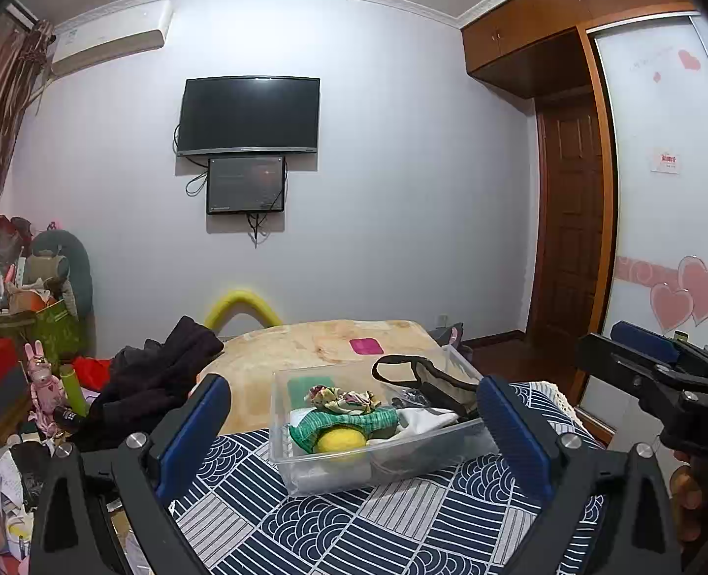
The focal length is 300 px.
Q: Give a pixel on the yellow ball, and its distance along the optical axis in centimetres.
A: x=339, y=440, 26.3 centimeters
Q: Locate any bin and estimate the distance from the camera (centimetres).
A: x=379, y=471, 26.4 centimeters
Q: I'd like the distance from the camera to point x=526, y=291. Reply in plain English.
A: About 217.7 centimeters.
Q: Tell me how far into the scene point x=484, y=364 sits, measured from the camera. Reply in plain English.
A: About 189.7 centimeters from the camera.
